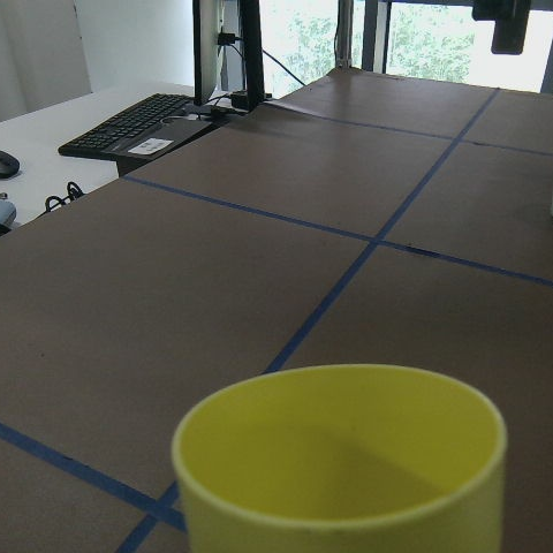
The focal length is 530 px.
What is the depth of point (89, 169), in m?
1.027
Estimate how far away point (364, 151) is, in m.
0.877
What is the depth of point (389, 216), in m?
0.688
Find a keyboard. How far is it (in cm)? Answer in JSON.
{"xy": [125, 129], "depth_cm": 116.2}
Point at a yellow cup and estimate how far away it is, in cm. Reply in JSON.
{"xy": [338, 457], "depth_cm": 16.1}
